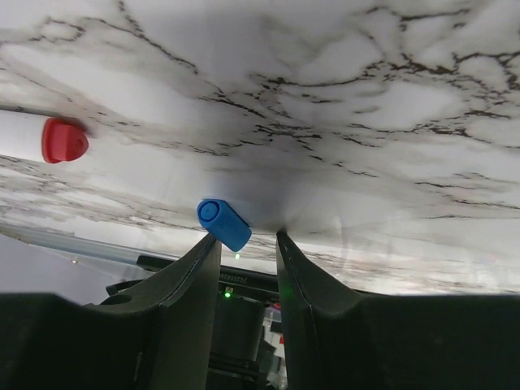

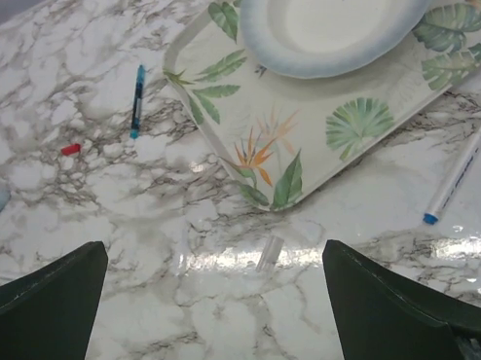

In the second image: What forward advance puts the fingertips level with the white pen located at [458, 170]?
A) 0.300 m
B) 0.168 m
B) 0.168 m
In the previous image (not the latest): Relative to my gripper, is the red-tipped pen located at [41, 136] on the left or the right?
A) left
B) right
A) left
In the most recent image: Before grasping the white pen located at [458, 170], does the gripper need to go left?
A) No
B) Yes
A) No
